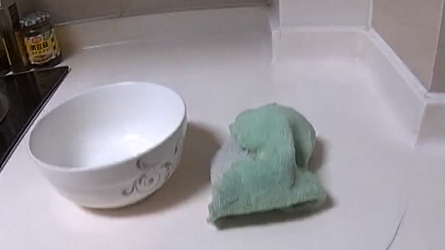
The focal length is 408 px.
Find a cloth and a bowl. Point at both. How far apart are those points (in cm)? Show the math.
Cloth: pixel (271, 165), depth ≈ 36.7 cm
Bowl: pixel (109, 143), depth ≈ 46.2 cm
Difference in the image plane ≈ 18.2 cm
Depth difference = 46.2 − 36.7 = 9.5 cm
Straight-line distance = √(difference in the image plane² + depth difference²) = √(18.2² + 9.5²) = 20.5 cm
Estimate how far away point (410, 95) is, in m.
0.445
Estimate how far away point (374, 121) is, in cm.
48.6
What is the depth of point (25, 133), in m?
0.511
